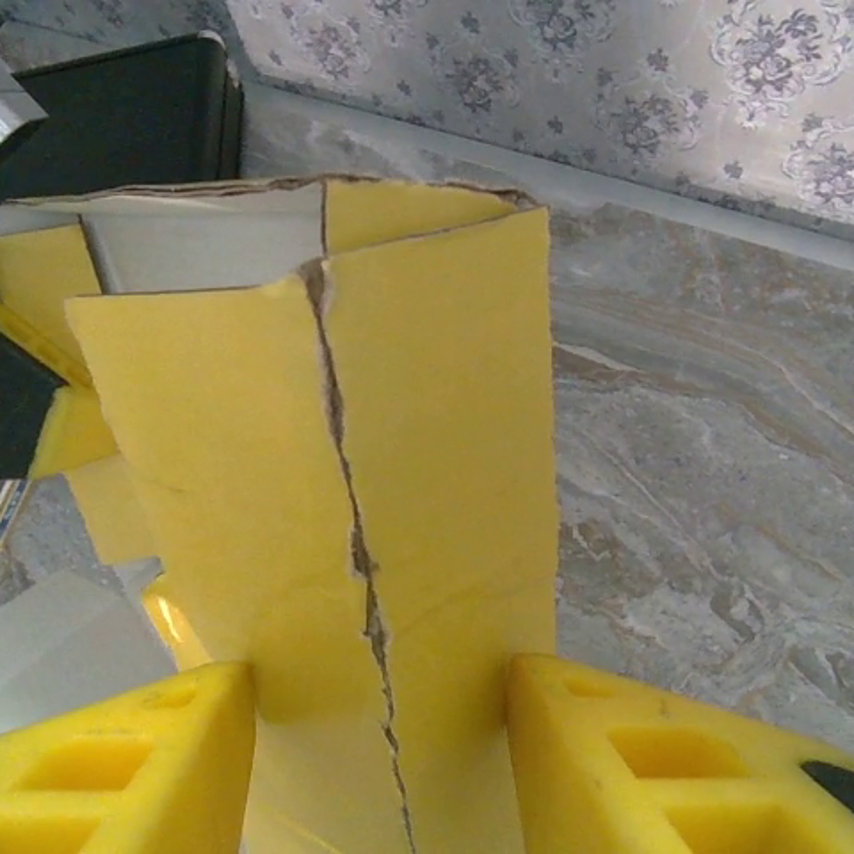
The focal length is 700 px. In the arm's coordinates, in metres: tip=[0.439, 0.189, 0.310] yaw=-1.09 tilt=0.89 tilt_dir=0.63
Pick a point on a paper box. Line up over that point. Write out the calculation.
Paper box: at (312, 356)
Spot straight below the gripper: (380, 690)
Offset right in the image ≈ 0.001 m
Offset up in the image ≈ 0.026 m
Image right, in the arm's axes = (cos(yaw), sin(yaw)) = (cos(-1.09), sin(-1.09)) = (0.462, -0.887)
Image up, in the arm's axes = (-sin(yaw), cos(yaw)) = (0.887, 0.462)
Move = offset right × image right + offset up × image up = 0.001 × (0.462, -0.887) + 0.026 × (0.887, 0.462) = (0.024, 0.011) m
Goal = tip + move = (0.439, 0.189) + (0.024, 0.011) = (0.463, 0.200) m
Distance to move = √(0.024² + 0.011²) = 0.026 m
Lined up already (within 0.02 m)? 0.026 ≥ 0.02, so no
